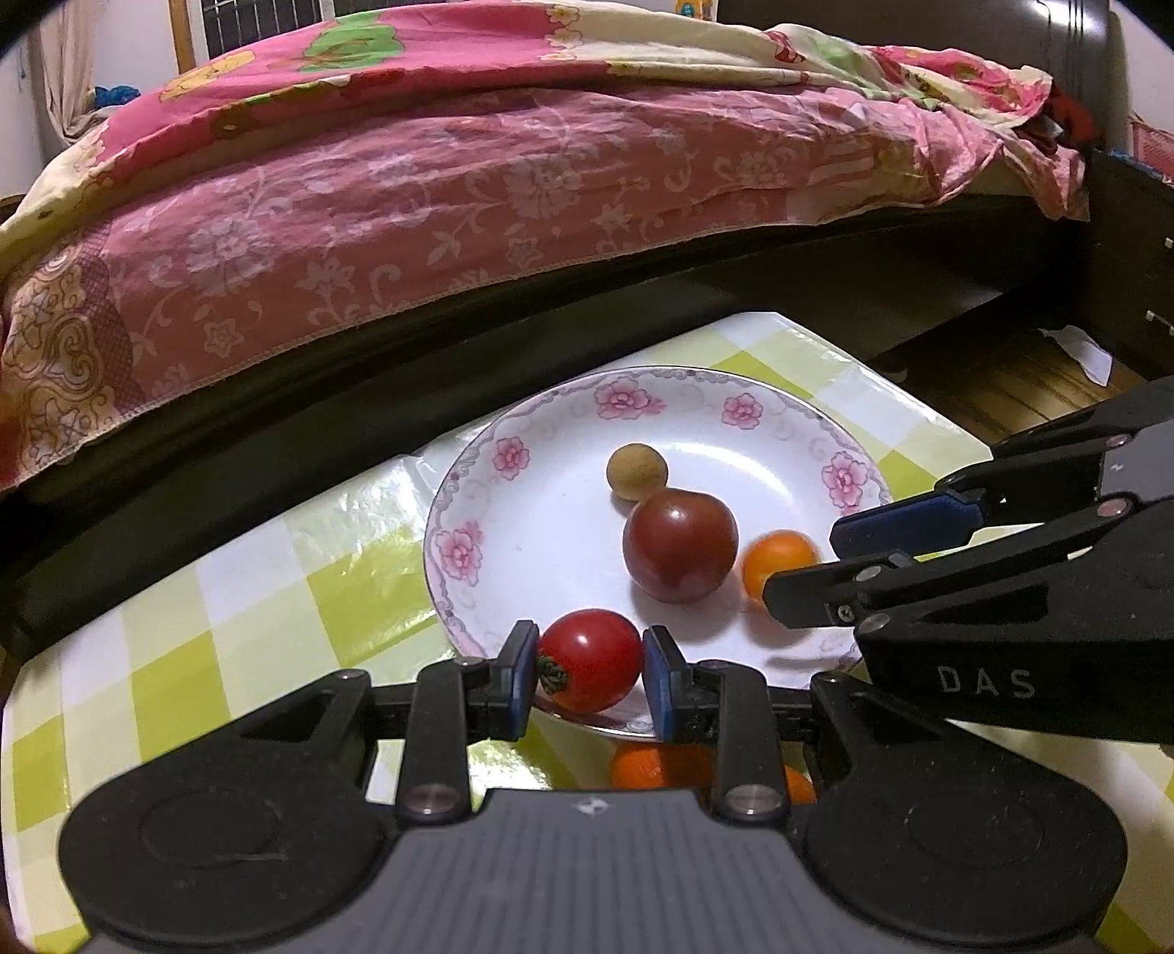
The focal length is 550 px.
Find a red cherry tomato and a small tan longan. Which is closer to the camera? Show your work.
Red cherry tomato: at (591, 659), depth ≈ 14.3 cm
Small tan longan: at (637, 472), depth ≈ 23.1 cm
Compare the depths: 14.3 < 23.1
Answer: red cherry tomato
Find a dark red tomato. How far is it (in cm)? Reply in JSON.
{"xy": [679, 545], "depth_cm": 18.6}
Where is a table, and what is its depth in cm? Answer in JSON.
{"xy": [243, 617], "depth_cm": 21.3}
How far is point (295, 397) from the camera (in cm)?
24.3
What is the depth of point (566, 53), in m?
0.270
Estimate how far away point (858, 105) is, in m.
0.336
